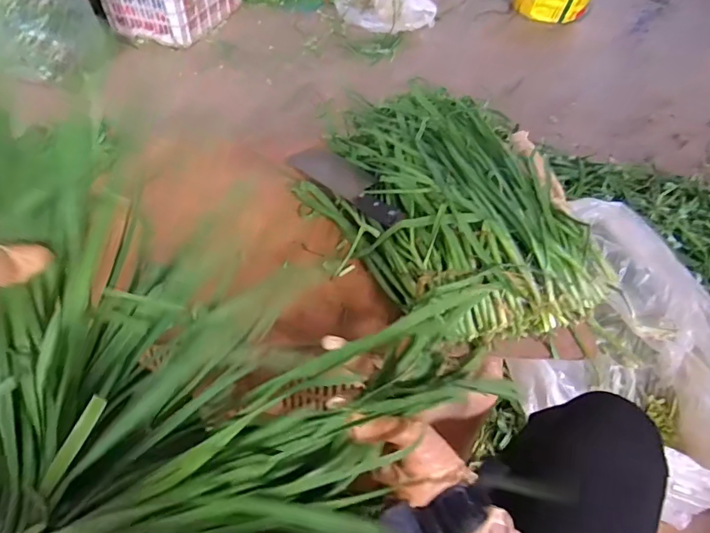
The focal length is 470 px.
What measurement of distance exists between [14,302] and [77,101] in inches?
62.40

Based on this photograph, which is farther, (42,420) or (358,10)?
(358,10)

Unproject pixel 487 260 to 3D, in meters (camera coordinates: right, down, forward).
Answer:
(0.155, -0.007, 0.548)

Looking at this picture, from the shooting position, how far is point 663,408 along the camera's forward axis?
0.959m

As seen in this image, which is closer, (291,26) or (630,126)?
(630,126)

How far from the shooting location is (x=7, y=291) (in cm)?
31.2

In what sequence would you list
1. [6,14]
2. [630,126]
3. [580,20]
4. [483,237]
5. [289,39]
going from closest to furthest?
[483,237]
[6,14]
[630,126]
[289,39]
[580,20]

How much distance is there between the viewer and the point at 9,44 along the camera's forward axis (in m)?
1.428

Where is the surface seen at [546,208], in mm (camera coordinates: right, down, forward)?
(241, -72, 589)

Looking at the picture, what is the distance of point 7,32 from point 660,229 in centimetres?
190.3

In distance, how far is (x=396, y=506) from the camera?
0.400 meters

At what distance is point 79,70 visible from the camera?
155.7 centimetres

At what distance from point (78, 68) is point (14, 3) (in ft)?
0.752

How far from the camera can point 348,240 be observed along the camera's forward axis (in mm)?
664

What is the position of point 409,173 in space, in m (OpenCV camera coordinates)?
(0.076, -0.130, 0.652)

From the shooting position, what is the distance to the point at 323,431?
393 millimetres

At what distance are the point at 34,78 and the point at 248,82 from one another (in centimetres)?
67.2

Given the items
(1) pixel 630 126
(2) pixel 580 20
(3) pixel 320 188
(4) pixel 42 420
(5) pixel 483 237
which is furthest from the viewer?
(2) pixel 580 20

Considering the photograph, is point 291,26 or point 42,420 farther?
point 291,26

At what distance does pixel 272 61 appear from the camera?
176.9 cm

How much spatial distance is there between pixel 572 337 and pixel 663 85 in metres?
1.876

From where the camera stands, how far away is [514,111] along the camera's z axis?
1600 millimetres

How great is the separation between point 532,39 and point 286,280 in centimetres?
204.7
